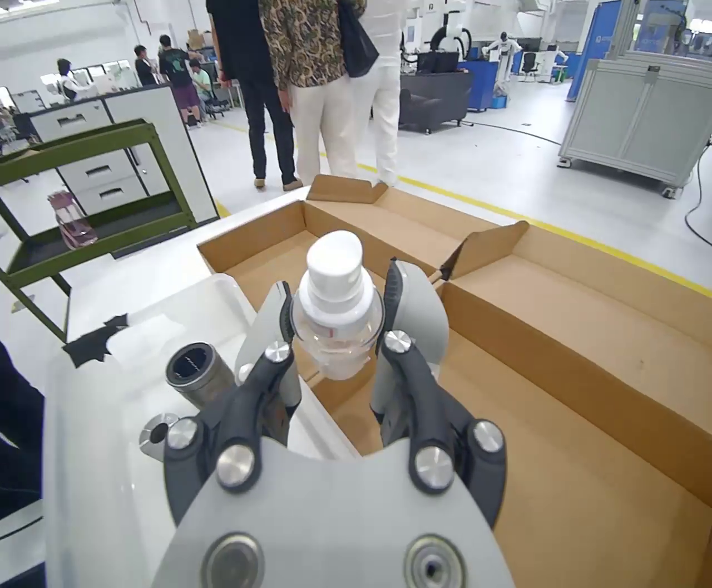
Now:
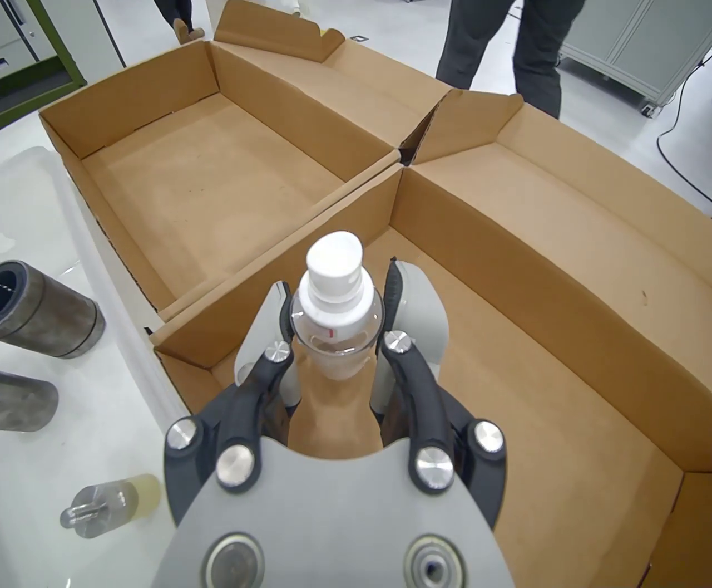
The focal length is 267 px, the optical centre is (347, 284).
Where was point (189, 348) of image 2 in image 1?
hidden
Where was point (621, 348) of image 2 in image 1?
[626, 403]
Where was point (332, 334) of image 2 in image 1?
moved
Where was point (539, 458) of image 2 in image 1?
[580, 503]
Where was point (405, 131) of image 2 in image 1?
[443, 256]
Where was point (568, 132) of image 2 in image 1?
[567, 241]
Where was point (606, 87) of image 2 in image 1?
[622, 178]
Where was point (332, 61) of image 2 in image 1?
[380, 202]
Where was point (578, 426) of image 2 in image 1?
[611, 476]
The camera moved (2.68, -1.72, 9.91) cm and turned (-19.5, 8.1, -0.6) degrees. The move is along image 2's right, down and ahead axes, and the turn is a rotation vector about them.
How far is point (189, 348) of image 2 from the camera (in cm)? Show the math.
Same point in image 1: hidden, so can't triangulate
Depth ≈ 16.4 cm
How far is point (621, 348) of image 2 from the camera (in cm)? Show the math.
Same point in image 1: (626, 403)
Lens distortion: too large to triangulate
Depth ≈ 16.0 cm
